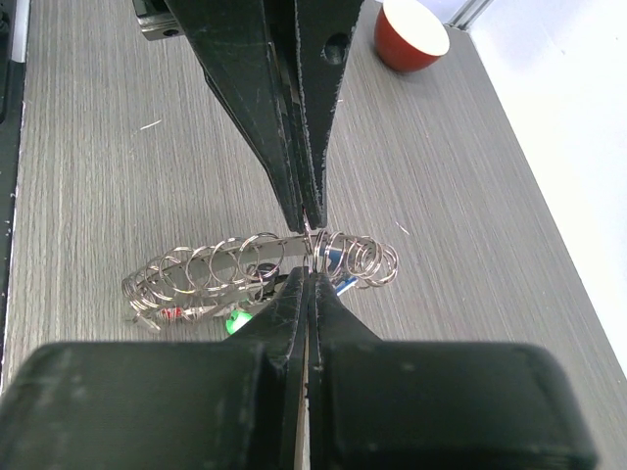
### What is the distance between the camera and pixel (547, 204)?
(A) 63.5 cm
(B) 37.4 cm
A

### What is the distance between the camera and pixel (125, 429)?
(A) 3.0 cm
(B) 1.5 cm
A

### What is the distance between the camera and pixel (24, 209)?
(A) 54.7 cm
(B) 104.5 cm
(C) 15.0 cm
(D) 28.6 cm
D

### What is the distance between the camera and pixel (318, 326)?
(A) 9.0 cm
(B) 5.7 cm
A

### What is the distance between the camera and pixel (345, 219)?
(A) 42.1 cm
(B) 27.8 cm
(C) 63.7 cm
A

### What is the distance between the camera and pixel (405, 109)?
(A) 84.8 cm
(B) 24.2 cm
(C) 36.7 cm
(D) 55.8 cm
D

